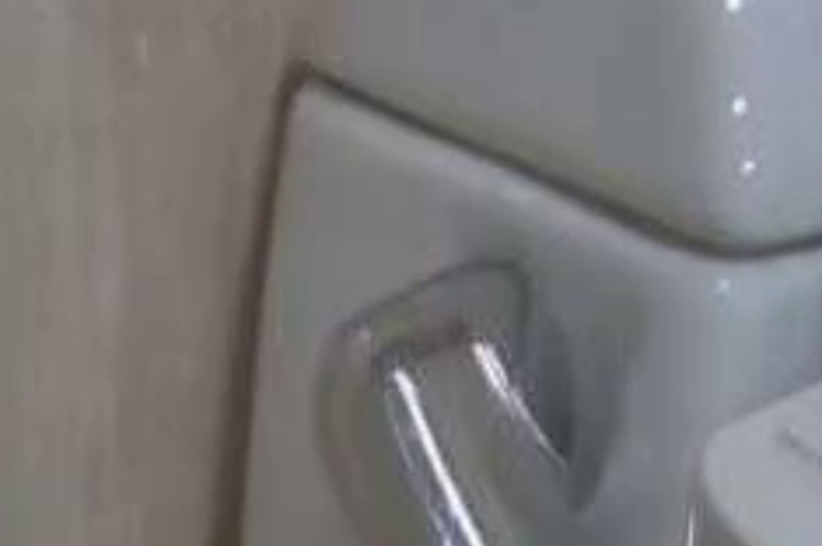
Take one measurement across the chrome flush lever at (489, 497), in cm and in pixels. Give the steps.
Physical size ≈ 5.0 cm
Opposite edges: (361, 532), (574, 475)
Size in pixels = √((574 − 361)² + (532 − 475)²) = 220 px
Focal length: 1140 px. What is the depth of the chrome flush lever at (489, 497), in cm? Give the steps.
Depth = focal length × physical size ÷ size in pixels = 1140 × 5.0 ÷ 220 = 25.9 cm
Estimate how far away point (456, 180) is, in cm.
28.9
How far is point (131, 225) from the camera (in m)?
0.35
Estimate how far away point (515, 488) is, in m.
0.25
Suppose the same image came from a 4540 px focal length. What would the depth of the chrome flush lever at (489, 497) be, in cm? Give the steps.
Depth = focal length × physical size ÷ size in pixels = 4540 × 5.0 ÷ 220 = 103.2 cm
